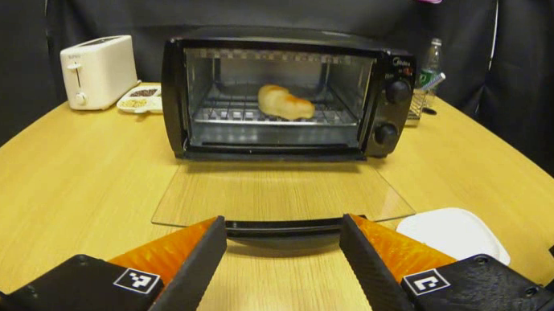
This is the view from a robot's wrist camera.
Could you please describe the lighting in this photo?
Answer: Bright, with a dark backdrop
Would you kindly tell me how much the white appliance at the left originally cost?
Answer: I'm sorry, but the photo can't show what that appliance cost.
How far does the white toaster at pixel (97, 71) lie from the point of view of this shot? (Unit: mm) Number only.
Answer: 410
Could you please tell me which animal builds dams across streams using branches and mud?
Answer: Beavers build dams across streams using branches and mud.
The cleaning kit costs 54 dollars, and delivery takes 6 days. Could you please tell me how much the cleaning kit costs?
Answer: The cleaning kit costs 54 dollars.
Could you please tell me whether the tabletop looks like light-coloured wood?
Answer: Yes, it does
